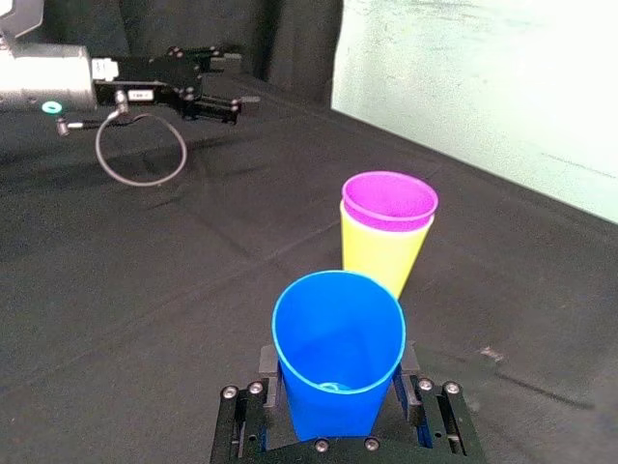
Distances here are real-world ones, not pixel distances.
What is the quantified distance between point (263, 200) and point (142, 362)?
22.0 centimetres

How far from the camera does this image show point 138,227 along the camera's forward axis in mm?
371

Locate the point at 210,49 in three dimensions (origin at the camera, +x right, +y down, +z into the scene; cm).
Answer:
(-11.2, -20.7, 41.5)

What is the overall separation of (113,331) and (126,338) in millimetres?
14

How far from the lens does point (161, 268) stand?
1.069ft

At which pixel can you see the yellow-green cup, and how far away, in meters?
(381, 258), 0.256 meters

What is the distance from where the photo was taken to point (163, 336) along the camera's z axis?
26.8 centimetres

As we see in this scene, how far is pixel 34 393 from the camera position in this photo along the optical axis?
0.754 feet

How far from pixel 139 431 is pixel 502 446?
0.684 ft

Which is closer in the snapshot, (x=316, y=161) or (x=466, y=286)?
(x=466, y=286)

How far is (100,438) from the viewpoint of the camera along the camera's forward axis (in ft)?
0.69

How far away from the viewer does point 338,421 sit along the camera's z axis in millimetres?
160

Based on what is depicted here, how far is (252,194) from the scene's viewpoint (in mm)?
431

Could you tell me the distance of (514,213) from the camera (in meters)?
0.42

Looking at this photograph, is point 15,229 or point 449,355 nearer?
point 449,355

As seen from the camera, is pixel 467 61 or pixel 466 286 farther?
pixel 467 61

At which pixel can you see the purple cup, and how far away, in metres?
(390, 201), 0.289 metres

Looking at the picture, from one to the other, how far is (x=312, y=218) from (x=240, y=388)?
0.20m

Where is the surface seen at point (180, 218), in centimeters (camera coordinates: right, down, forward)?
(-13.5, -1.9, 38.6)

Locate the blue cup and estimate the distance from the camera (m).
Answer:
(338, 353), 0.202 m
